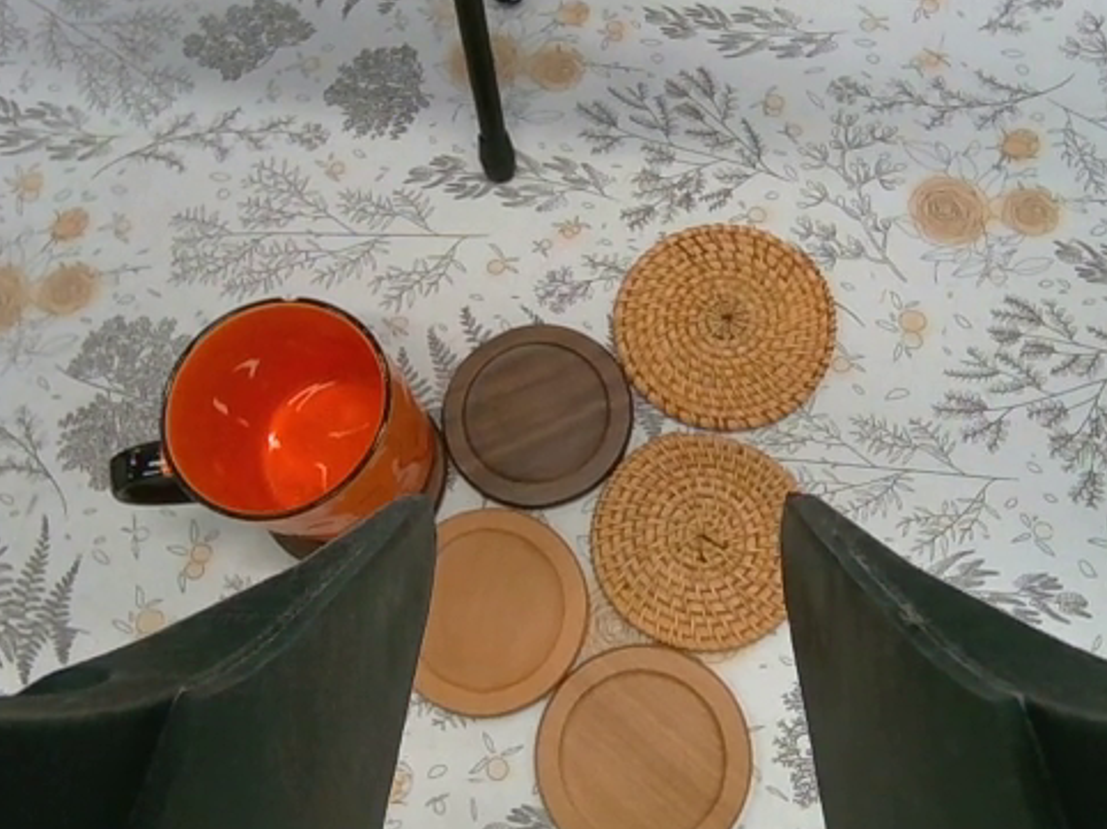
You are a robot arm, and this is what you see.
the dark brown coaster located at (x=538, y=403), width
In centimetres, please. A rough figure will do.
around 9cm

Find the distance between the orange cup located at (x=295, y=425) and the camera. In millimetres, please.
around 410mm

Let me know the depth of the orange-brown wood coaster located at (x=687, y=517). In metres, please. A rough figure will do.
around 0.40m

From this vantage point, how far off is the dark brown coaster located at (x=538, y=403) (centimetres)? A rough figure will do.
around 43cm

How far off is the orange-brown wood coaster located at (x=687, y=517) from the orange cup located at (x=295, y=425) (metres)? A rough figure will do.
around 0.18m

